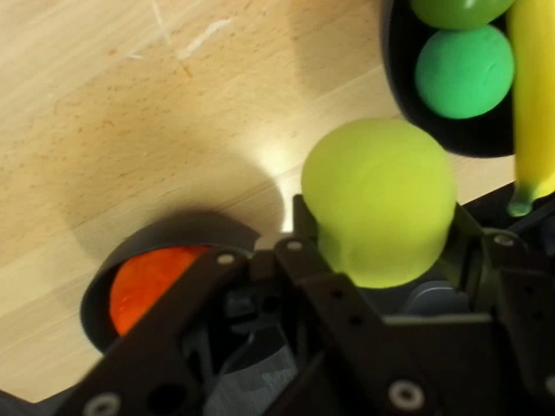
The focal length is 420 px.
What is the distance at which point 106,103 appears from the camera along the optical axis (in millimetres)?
296

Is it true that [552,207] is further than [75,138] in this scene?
Yes

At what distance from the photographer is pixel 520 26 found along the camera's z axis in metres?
0.24

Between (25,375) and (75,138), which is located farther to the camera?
(25,375)

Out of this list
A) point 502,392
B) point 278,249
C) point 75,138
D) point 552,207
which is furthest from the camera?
point 552,207

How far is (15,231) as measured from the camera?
0.35 m

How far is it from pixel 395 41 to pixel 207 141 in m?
0.15

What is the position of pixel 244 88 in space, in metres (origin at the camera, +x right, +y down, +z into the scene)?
(-0.022, -0.083, 0.298)

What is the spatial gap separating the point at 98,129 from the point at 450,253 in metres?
0.25

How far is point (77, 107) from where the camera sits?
11.67 inches

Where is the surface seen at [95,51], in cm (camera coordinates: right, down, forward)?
(-11.3, -9.8, 27.6)

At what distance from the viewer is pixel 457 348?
0.276 feet

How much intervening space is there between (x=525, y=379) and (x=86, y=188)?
32.9 cm

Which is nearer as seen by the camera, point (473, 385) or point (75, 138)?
point (473, 385)

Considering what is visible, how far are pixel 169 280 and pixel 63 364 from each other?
0.27 metres

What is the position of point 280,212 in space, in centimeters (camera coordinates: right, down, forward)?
(0.3, 0.4, 36.8)

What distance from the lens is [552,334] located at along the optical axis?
76 mm

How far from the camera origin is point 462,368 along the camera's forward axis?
79 millimetres

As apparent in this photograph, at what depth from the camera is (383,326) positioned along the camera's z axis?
80mm

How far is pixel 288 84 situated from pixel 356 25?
60 mm

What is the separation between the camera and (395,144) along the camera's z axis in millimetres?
163

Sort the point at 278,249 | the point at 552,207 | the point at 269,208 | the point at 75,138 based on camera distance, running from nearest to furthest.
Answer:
the point at 278,249, the point at 75,138, the point at 269,208, the point at 552,207

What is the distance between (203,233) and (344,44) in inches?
6.42
